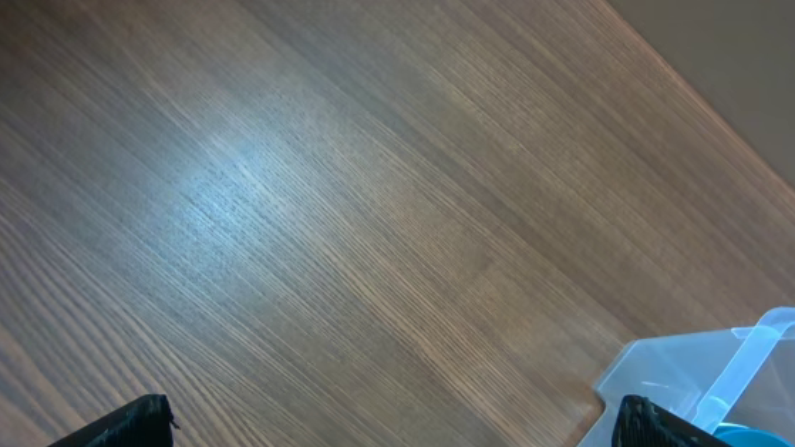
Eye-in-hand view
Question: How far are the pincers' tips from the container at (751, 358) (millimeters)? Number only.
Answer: 262

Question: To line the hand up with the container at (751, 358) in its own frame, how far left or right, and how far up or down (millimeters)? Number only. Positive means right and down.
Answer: (202, 95)

